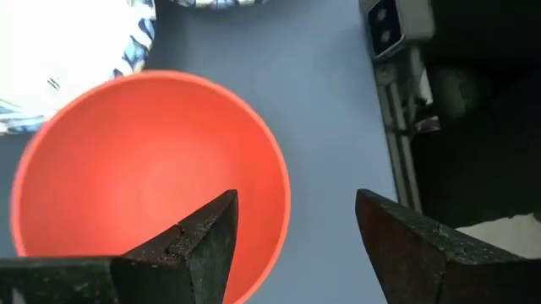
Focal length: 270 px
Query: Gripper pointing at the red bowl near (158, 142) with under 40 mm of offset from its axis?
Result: no
